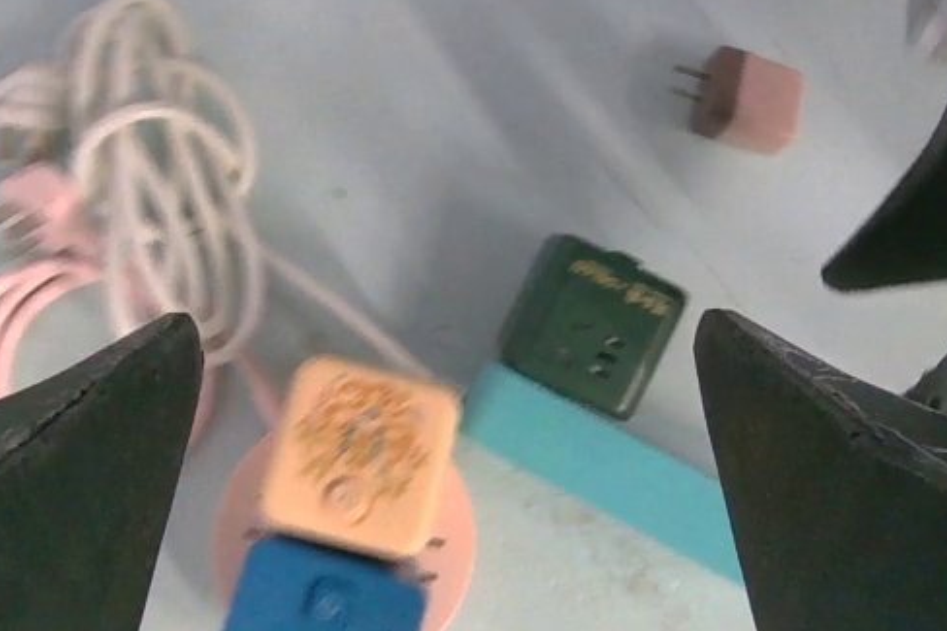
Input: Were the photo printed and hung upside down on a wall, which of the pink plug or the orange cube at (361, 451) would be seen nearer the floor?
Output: the pink plug
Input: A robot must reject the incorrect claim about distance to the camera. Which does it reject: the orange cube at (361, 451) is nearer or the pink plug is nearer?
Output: the pink plug is nearer
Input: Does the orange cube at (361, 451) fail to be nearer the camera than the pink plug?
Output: no
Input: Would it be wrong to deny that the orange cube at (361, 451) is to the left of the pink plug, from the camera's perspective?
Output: yes
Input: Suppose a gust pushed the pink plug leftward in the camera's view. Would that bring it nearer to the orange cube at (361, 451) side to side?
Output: yes
